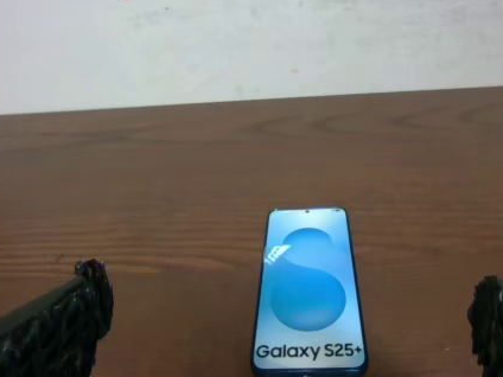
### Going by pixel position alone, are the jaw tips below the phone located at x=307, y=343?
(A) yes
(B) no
(B)

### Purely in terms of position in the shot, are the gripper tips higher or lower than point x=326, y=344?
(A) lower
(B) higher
(B)

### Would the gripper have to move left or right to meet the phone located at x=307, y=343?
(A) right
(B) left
(A)

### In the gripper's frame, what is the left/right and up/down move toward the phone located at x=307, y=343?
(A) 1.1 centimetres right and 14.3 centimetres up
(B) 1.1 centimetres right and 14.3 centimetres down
(B)

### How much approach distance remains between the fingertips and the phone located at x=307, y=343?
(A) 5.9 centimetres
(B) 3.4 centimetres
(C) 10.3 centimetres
(C)

